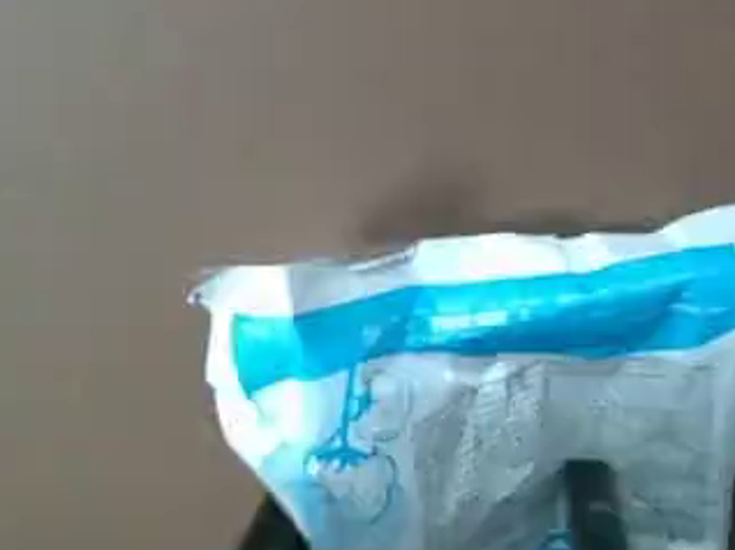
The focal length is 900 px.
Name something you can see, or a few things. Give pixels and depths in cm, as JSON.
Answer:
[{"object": "small packet", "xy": [493, 433], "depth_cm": 13.0}]

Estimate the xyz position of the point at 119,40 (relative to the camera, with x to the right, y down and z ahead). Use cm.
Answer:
(-3.5, -3.4, 13.0)

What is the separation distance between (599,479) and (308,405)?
4.8 cm

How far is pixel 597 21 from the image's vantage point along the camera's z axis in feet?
0.396

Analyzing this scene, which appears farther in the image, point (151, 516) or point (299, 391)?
point (151, 516)

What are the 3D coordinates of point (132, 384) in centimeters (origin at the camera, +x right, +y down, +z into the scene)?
(-4.0, 1.8, 16.4)

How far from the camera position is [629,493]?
14.0 cm

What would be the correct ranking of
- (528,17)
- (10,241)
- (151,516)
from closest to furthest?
(528,17) → (10,241) → (151,516)

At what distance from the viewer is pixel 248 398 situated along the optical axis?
124 millimetres

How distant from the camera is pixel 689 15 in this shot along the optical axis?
0.388 ft

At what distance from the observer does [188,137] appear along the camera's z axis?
13.7 cm

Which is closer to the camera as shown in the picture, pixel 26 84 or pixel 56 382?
pixel 26 84

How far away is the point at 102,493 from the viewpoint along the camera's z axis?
7.05 inches

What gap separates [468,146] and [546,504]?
5.6cm

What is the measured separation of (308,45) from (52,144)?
4.3cm

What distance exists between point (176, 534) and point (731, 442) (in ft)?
0.348

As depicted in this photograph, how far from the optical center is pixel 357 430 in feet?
0.407

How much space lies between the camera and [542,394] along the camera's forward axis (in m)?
0.130
